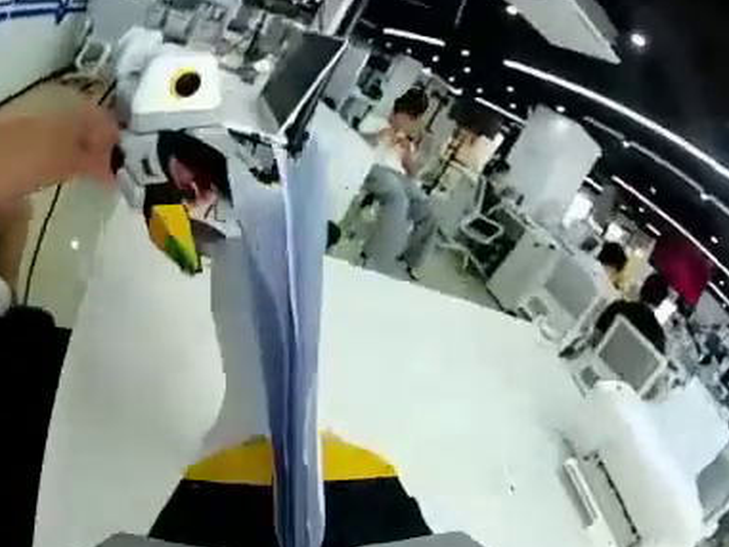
Of the spot at [462, 278] and the spot at [261, 115], which has the smaller depth? Of the spot at [261, 115] and the spot at [462, 278], the one nearer the lens is the spot at [261, 115].
Of the spot at [102, 73] and the spot at [465, 232], which has the smaller depth? Of the spot at [465, 232] and the spot at [102, 73], the one nearer the lens is the spot at [102, 73].
Of the spot at [56, 507] and the spot at [81, 56], which has the smaller depth? Of the spot at [81, 56] and the spot at [56, 507], the one nearer the lens is the spot at [56, 507].
Distance between the spot at [462, 278] and the spot at [81, 56] please
Use cm. The Euclidean distance from the spot at [462, 278] to the spot at [81, 56] measures 350 centimeters.
